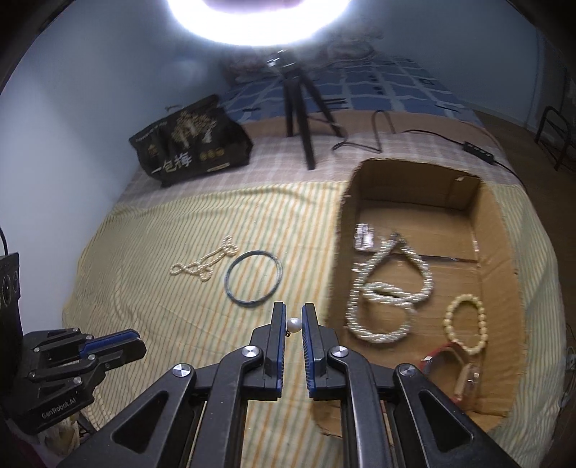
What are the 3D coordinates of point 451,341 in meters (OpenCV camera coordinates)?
(0.155, 0.087, 0.157)

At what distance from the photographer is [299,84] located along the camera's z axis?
27.0 centimetres

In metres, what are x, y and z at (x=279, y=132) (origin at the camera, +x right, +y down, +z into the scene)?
(-0.023, -0.259, 0.437)

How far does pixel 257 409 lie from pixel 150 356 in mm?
166

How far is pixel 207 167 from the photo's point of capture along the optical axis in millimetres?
390

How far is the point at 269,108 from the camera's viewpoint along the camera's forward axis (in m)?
0.556

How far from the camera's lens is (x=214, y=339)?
22.6 cm

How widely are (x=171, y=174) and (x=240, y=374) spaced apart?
457 millimetres

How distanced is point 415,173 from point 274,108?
49.7 centimetres

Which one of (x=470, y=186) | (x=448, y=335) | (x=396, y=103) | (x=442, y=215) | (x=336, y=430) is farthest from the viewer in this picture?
(x=396, y=103)

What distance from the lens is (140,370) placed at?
223 millimetres

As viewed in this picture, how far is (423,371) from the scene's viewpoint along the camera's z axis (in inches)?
5.50

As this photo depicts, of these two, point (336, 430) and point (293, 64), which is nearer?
point (336, 430)

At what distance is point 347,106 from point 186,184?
0.446 m

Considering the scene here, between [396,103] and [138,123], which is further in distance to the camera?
[138,123]

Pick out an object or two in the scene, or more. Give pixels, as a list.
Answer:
- cardboard box (498, 230)

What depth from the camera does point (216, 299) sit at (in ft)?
0.827

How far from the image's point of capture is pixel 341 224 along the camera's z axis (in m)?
0.197
